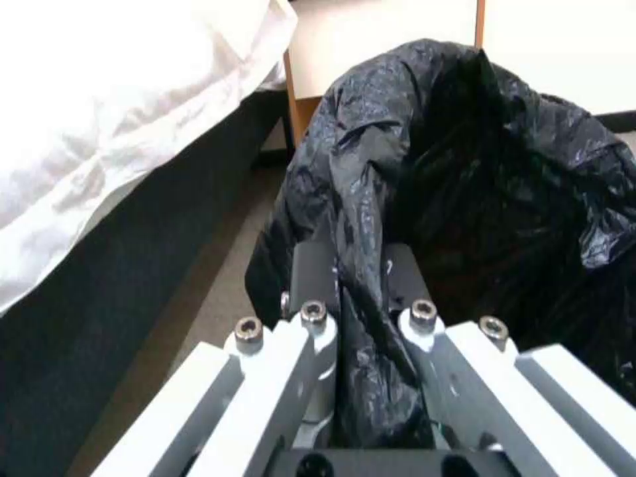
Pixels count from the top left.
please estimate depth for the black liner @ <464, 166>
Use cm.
17.7 cm.
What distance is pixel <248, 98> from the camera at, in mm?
703 mm.
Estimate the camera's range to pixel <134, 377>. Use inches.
24.6 in.
